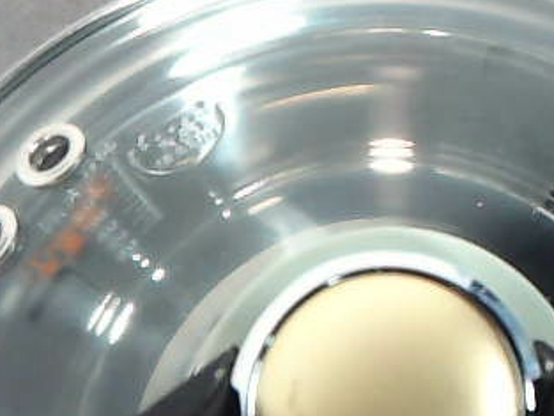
<question>closer to camera: the spot at pixel (222, 314) or the spot at pixel (98, 223)?</question>
<answer>the spot at pixel (222, 314)</answer>
<question>If I'm looking through this camera, how far away is the spot at pixel (179, 333)? I need it in cm.</question>
<answer>19.6 cm</answer>
<question>Depth to the spot at pixel (46, 298), please. I need it in cm.</question>
<answer>20.2 cm</answer>
<question>Which object lies further away from the lens, the spot at pixel (376, 114) or the spot at pixel (491, 275)?</question>
<answer>the spot at pixel (376, 114)</answer>
<question>How far is the spot at pixel (222, 314) from the spot at pixel (46, 298)? I need it in cm.</question>
<answer>5.0 cm</answer>
<question>Estimate the distance from the camera to the spot at pixel (82, 319). I need it in cm.</question>
<answer>20.6 cm</answer>
